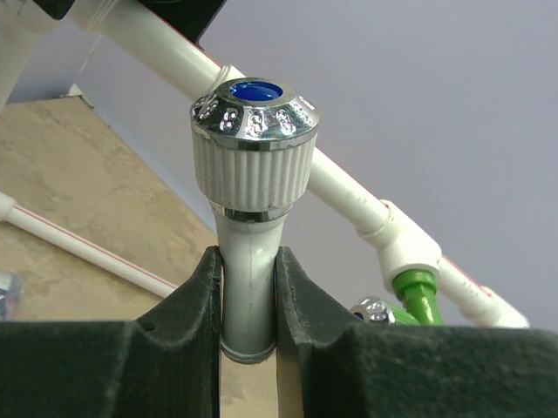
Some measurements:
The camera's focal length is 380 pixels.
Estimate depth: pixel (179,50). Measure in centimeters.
Measured from the camera, pixel (179,50) is 19.6cm away.
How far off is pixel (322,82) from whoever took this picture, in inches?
Pixel (322,82) has a depth from the camera of 26.5in.
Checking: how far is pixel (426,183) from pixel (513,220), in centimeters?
The distance separating pixel (426,183) and pixel (513,220) is roughly 15.7cm.
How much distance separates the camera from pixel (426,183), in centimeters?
From the viewpoint of this photo, pixel (426,183) is 68.7cm away.
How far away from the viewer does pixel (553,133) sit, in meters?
In this image, the depth of pixel (553,133) is roughly 0.612m.
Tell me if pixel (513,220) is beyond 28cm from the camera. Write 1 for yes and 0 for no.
1
